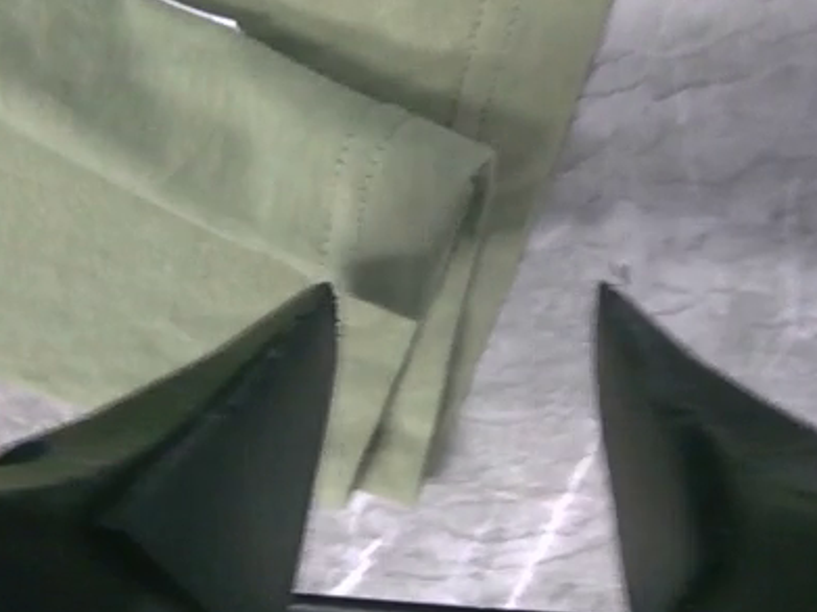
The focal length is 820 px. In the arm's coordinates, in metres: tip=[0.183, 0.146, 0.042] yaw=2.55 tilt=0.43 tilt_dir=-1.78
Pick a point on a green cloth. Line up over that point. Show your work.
Green cloth: pixel (11, 239)
Spot straight below the gripper: (489, 230)
Gap right in the image: about -0.112 m
Gap up in the image: about -0.009 m
Image right, in the arm's axes = (cos(yaw), sin(yaw)) = (cos(2.55), sin(2.55)) = (-0.830, 0.558)
Image up, in the arm's axes = (-sin(yaw), cos(yaw)) = (-0.558, -0.830)
Move = gap right * image right + gap up * image up = -0.112 * (-0.830, 0.558) + (-0.009) * (-0.558, -0.830) = (0.098, -0.055) m
Goal = tip + move = (0.183, 0.146) + (0.098, -0.055) = (0.281, 0.091) m
Length of the move = sqrt(0.098^2 + (-0.055)^2) = 0.112 m
Lined up before the move (within 0.02 m)? 0.112 >= 0.02, so no
